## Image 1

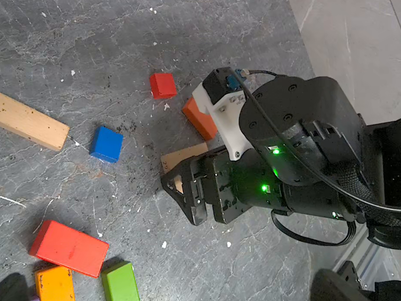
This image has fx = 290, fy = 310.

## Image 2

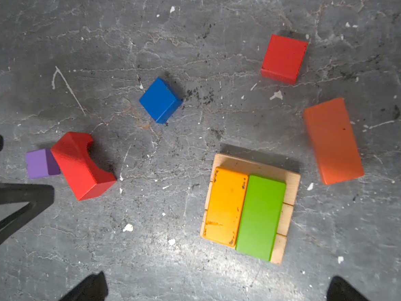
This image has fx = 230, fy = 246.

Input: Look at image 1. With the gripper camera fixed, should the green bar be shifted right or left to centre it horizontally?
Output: right
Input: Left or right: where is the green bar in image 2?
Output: right
